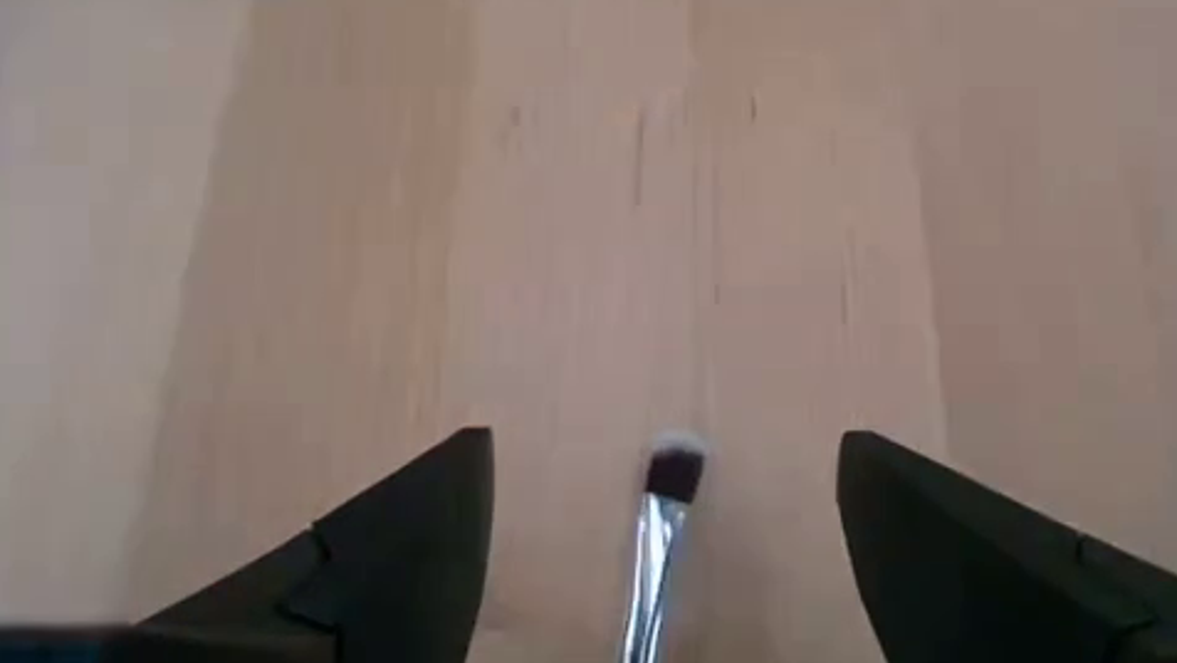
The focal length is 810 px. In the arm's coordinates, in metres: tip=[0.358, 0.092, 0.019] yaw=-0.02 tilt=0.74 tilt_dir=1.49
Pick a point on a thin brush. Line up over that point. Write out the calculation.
Thin brush: pixel (654, 572)
Spot straight below the gripper: (651, 503)
Gap right in the image ≈ 0.000 m
Gap up in the image ≈ -0.011 m
Image right, in the arm's axes = (cos(yaw), sin(yaw)) = (cos(-0.02), sin(-0.02)) = (1.000, -0.020)
Image up, in the arm's axes = (-sin(yaw), cos(yaw)) = (0.020, 1.000)
Move = gap right × image right + gap up × image up = 0.000 × (1.000, -0.020) + (-0.011) × (0.020, 1.000) = (0.000, -0.011) m
Target = tip + move = (0.358, 0.092) + (0.000, -0.011) = (0.358, 0.081) m
Length of the move = √(0.000² + (-0.011)²) = 0.011 m
Lined up to begin with (within 0.02 m)? 0.011 < 0.02, so yes
